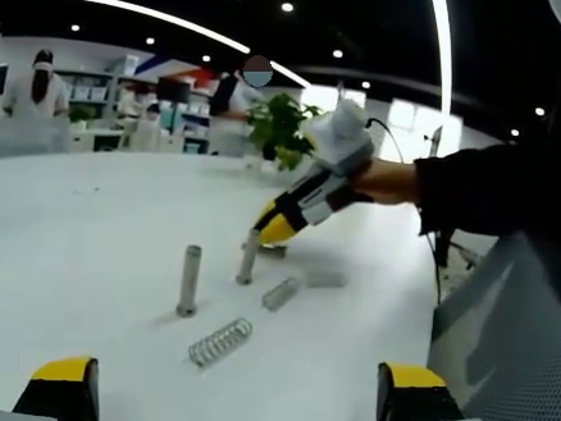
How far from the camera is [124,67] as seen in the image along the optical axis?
13.036 ft

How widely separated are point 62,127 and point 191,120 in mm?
4252

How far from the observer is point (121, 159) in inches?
34.60

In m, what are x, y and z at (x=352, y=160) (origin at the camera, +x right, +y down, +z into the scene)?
(0.085, -0.059, 0.306)

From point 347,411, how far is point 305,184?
0.280 metres

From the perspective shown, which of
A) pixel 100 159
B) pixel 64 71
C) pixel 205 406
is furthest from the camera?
pixel 64 71

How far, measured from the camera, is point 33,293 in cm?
14.7

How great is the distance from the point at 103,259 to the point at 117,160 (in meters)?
0.754

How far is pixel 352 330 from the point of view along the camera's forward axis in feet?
0.768

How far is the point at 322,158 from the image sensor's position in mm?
321

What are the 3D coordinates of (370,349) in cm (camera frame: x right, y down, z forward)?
(8.4, 12.1, 21.0)

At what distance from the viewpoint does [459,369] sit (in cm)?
19.0

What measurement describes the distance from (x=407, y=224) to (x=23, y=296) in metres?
1.021

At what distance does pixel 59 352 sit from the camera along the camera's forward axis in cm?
11.2

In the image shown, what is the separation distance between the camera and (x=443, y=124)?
4105mm

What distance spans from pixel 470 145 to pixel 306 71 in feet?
11.262

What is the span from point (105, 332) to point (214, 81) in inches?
233.98

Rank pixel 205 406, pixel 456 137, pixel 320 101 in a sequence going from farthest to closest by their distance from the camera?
pixel 320 101
pixel 456 137
pixel 205 406

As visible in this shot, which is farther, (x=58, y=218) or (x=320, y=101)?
(x=320, y=101)

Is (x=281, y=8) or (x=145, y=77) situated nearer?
(x=281, y=8)

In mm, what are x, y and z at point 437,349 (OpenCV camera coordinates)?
(196, 159, 255)

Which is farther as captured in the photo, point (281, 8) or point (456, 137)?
point (456, 137)

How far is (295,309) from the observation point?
24.9 cm
